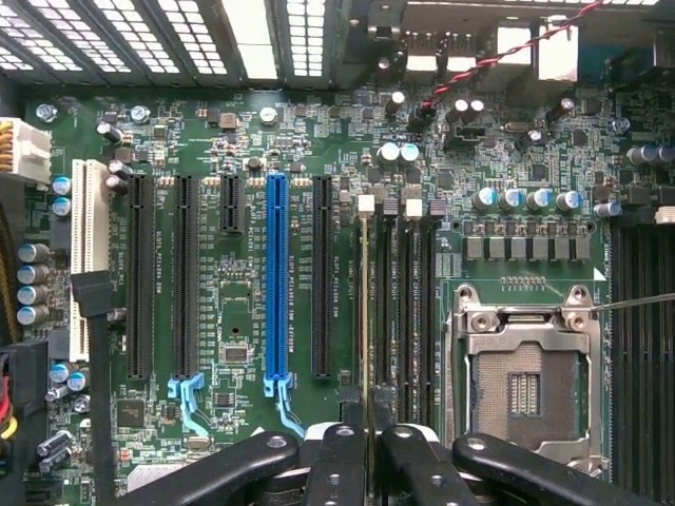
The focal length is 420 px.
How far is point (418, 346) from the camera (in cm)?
19.3
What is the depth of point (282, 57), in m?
0.165
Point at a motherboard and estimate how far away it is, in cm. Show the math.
Pixel: (301, 247)
Endpoints: (26, 296), (611, 295)
Size in the image = sqrt((611 - 26)^2 + (296 - 295)^2) = 585 px
Physical size: about 27.0 cm
Distance = focal length * physical size / size in the image = 420 * 27.0 / 585 = 19.4 cm
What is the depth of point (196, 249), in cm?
18.8
